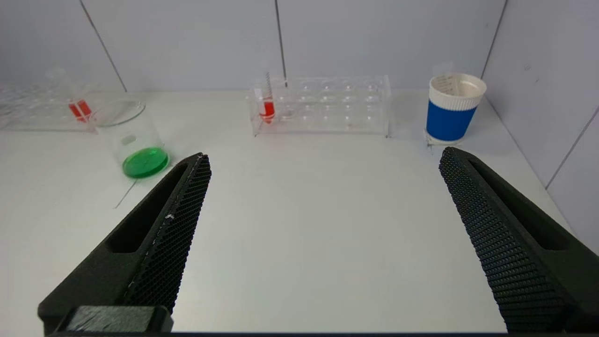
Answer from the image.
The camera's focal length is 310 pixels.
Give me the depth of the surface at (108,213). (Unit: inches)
I'd say 17.1 in.
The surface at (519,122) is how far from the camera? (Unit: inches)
Approximately 18.4 in.
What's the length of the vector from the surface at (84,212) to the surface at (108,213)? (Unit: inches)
Estimated: 1.5 in.
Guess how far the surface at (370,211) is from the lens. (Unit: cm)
Approximately 39.9 cm.
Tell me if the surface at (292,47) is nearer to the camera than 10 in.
Nope.
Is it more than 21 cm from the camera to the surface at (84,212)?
Yep.
